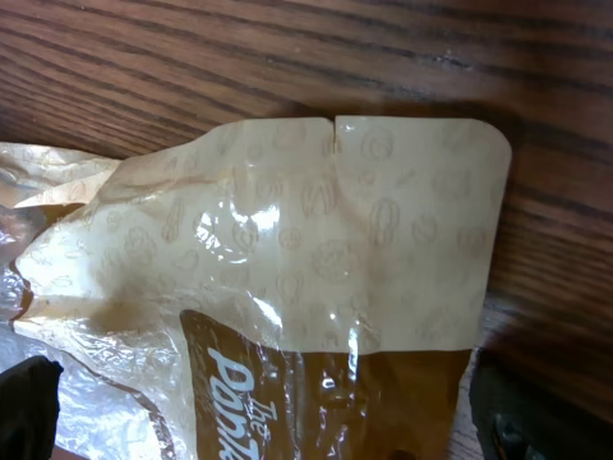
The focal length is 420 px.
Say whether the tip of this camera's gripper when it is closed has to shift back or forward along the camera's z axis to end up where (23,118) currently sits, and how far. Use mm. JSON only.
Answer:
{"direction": "forward", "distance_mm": 36}

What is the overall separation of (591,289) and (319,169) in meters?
0.059

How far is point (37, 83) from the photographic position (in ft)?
0.402

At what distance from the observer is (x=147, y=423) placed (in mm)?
117

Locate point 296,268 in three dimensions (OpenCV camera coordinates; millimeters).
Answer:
(-2, 7, 72)

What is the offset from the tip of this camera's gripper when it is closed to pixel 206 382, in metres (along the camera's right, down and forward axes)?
(-0.016, 0.001, 0.001)

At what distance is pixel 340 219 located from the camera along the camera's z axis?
7.0 cm

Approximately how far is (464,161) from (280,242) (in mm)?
32

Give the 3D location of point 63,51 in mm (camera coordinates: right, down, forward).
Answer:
(-71, -52, 114)

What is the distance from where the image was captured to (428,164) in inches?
2.65

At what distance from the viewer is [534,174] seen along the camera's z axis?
80 mm

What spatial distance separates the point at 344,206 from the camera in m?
0.069

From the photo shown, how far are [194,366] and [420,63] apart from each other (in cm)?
8.1

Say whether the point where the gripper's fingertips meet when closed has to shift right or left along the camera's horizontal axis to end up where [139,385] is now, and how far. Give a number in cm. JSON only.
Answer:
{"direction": "left", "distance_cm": 3.7}

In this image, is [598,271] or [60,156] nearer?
[598,271]

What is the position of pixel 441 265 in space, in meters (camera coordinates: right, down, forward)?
(0.023, 0.006, 0.073)

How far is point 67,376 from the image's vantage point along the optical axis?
0.113 metres

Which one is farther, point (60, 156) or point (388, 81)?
point (60, 156)

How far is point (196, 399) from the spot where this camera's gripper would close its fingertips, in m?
0.023

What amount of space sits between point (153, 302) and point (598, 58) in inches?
3.69

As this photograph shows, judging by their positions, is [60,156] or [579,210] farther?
[60,156]

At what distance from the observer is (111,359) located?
102 mm

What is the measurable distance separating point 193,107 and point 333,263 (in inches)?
2.32

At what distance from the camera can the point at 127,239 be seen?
80 mm

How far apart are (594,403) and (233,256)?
0.082 m
